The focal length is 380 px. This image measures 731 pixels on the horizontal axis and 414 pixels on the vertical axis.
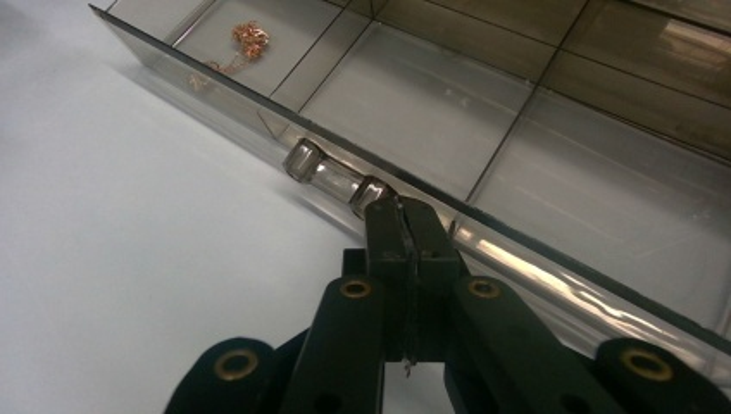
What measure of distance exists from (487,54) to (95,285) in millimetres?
161

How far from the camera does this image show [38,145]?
152mm

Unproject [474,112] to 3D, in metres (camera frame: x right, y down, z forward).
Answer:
(0.040, -0.034, 0.136)

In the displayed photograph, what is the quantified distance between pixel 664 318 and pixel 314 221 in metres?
0.100

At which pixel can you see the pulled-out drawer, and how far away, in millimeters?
(518, 130), 131 millimeters

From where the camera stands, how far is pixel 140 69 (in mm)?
163

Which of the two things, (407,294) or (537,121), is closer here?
(407,294)

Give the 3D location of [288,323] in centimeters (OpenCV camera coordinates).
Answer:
(-2.3, 3.6, 11.4)

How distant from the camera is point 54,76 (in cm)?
16.7

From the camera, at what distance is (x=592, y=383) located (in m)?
0.048

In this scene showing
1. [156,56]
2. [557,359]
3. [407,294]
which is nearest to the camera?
[557,359]

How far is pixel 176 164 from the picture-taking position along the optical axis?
0.464ft

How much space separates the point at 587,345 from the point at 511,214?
0.045m

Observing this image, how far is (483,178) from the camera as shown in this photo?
0.125 m

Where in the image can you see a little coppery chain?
(243, 42)

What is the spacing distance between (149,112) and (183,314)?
86mm

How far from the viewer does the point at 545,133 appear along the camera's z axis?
129 millimetres

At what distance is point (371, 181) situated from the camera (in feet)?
0.347

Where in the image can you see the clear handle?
[333,181]

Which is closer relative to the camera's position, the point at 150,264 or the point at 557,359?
the point at 557,359
